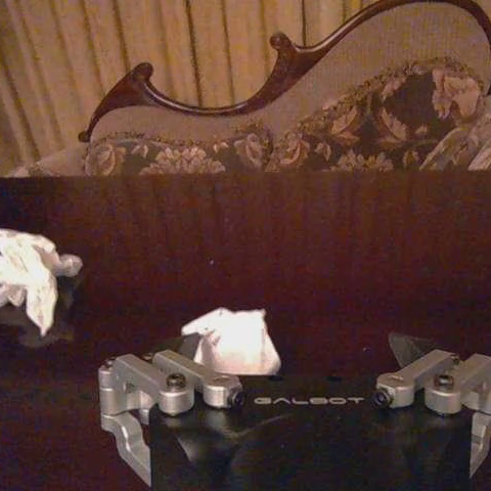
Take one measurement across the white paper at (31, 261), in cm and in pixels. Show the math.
Actual span ~ 5.5 cm
Edge pixels: (12, 303), (43, 236)
Span in pixels = sqrt((43 - 12)**2 + (303 - 236)**2) = 74 px
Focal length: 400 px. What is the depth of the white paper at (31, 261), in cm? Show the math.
Depth = focal length * actual span / span in pixels = 400 * 5.5 / 74 = 29.7 cm
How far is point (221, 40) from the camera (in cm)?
200.7
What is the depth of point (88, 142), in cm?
172.9
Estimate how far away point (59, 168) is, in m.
1.452
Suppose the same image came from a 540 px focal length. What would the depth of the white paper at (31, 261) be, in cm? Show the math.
Depth = focal length * actual span / span in pixels = 540 * 5.5 / 74 = 40.1 cm
